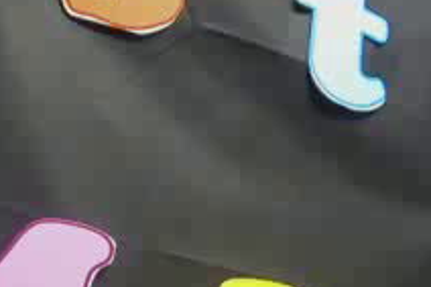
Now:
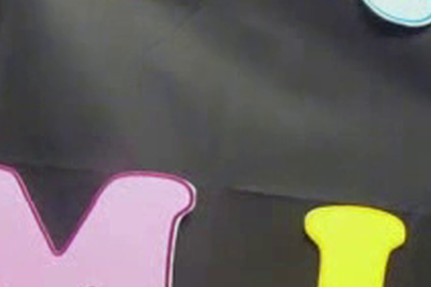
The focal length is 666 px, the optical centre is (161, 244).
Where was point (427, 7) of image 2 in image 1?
[375, 92]
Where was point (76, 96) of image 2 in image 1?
[14, 133]
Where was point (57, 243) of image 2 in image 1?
out of view
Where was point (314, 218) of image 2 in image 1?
out of view
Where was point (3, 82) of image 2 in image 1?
out of view
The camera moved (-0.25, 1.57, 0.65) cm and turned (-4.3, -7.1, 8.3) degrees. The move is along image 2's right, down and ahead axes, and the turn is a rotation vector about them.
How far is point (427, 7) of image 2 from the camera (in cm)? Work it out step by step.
Same point in image 1: (375, 92)
Lens distortion: too large to triangulate
Depth by eye ≈ 99.1 cm
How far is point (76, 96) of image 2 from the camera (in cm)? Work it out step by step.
Same point in image 1: (14, 133)
Lens distortion: too large to triangulate
Depth by eye ≈ 89.2 cm
